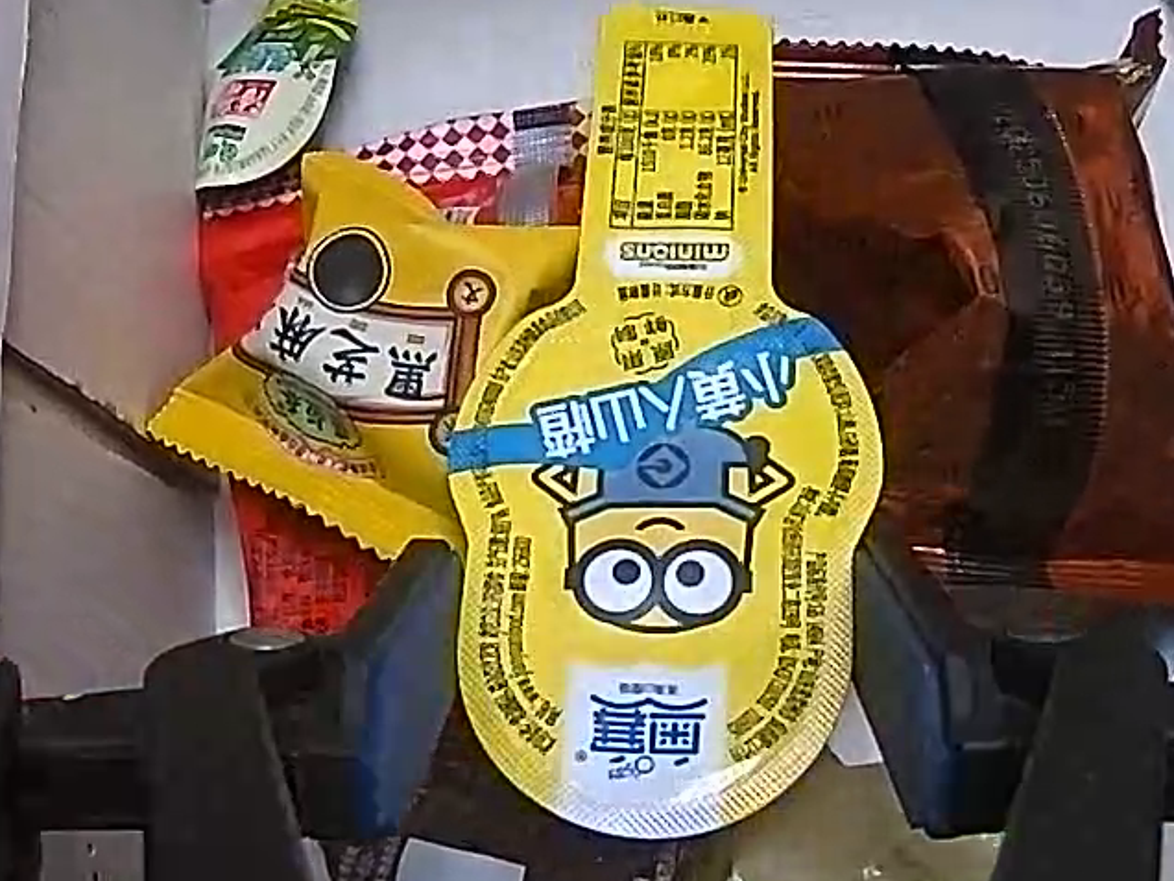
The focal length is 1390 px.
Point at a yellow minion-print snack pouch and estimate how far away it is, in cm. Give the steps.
Pixel: (663, 447)
Endpoints: (471, 391), (879, 455)
Apparent size = sqrt((879 - 471)**2 + (455 - 391)**2) = 413 px
True size ~ 4.9 cm
Distance = focal length * true size / apparent size = 1390 * 4.9 / 413 = 16.5 cm
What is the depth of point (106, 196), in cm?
18.9
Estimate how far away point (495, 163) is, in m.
0.223
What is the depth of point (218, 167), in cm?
22.5
